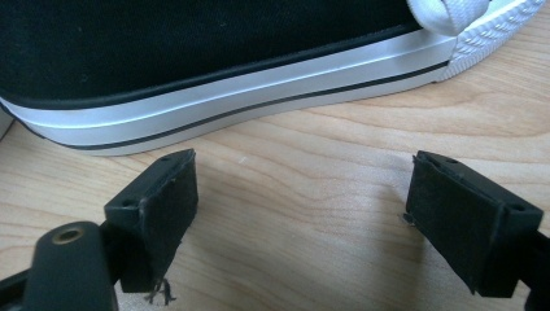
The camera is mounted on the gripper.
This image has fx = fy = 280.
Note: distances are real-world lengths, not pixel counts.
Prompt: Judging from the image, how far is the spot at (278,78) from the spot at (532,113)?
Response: 11.4 cm.

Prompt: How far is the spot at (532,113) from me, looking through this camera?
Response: 12.2 cm.

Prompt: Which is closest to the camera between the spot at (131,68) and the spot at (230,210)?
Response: The spot at (131,68).

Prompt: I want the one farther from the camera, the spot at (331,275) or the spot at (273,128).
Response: The spot at (273,128).

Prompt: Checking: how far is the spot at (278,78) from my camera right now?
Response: 9.9 cm.

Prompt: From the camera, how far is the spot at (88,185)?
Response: 10.7 cm.

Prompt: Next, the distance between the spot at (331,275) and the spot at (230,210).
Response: 4.1 cm.

